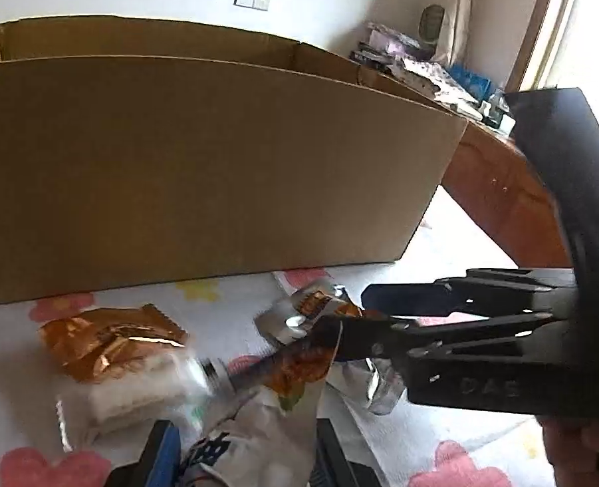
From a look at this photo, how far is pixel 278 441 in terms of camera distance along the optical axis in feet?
0.34

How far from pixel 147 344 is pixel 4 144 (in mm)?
102

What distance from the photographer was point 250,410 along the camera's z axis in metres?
0.11

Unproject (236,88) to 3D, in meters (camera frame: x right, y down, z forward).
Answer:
(-0.024, -0.065, 0.162)

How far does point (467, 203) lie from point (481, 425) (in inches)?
56.53

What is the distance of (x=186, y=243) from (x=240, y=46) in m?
0.26

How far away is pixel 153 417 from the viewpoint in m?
0.14

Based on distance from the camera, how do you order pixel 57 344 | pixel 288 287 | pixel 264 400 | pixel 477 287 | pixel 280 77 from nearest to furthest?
pixel 264 400
pixel 57 344
pixel 280 77
pixel 477 287
pixel 288 287

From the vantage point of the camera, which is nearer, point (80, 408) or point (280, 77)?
point (80, 408)

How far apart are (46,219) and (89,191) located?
0.02m

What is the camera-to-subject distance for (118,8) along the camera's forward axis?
4.712 ft

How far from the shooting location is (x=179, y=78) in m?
0.15

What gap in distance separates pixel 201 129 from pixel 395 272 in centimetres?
18.3

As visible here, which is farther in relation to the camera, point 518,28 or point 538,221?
point 518,28

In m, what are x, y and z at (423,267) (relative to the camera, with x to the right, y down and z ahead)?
(0.099, 0.016, 0.317)

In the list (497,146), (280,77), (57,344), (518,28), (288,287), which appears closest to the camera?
(57,344)

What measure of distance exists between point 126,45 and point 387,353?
1.081 feet

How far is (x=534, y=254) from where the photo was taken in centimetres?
124.3

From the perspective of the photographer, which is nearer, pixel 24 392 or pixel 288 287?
pixel 24 392

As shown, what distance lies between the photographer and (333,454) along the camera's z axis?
0.09m

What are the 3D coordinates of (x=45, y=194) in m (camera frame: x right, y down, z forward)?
(-0.103, -0.025, 0.146)

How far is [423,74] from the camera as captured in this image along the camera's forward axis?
1.71 meters

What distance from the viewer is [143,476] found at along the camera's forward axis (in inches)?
3.00
